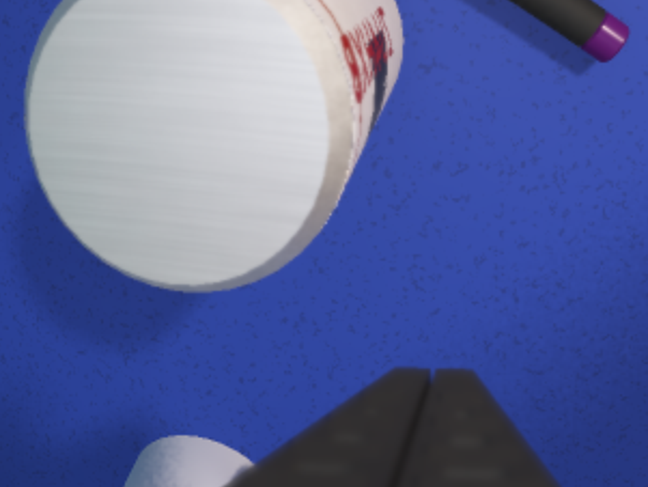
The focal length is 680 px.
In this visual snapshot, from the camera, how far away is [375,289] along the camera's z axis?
0.875 ft

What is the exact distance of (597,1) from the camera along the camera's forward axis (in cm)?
20.5

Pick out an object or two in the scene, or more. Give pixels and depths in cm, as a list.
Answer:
- can (209, 104): 13.0 cm

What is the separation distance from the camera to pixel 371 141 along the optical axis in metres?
0.241

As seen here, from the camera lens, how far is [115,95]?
0.133 m

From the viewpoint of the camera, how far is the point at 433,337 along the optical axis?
0.889 ft

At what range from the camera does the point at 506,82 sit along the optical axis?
22.3 centimetres

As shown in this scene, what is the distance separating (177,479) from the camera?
11.50 inches

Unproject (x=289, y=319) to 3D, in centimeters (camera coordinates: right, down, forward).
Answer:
(-1.4, 3.1, 28.0)

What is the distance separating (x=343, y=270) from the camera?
0.265 meters
